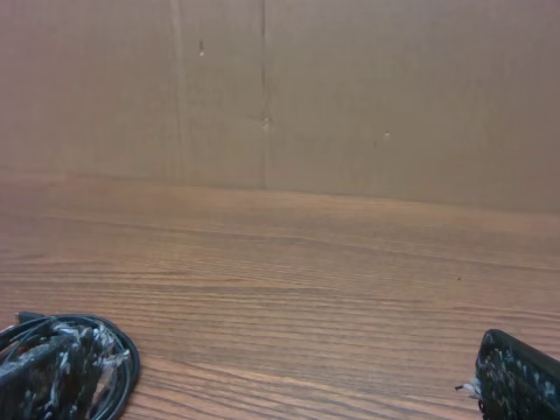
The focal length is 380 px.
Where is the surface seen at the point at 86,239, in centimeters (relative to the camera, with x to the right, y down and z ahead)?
(-25.5, 3.9, 51.0)

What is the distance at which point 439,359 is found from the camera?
31.7cm

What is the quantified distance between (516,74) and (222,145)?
1.488 feet

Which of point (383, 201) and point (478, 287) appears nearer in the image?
point (478, 287)

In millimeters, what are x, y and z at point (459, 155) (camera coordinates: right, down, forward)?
(275, -83, 567)

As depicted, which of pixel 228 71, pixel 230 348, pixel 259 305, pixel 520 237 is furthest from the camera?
pixel 228 71

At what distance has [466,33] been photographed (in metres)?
0.500

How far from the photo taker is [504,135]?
541 millimetres

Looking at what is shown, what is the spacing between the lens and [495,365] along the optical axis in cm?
8.4

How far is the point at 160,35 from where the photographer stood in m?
0.594

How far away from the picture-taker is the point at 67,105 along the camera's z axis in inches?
26.67

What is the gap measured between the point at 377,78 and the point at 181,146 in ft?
1.127

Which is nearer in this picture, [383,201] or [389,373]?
[389,373]

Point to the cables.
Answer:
(132,361)

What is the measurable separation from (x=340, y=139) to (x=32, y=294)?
45.2 cm

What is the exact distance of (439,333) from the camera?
0.345 metres

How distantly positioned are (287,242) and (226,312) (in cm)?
14.6

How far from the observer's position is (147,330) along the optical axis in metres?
0.357
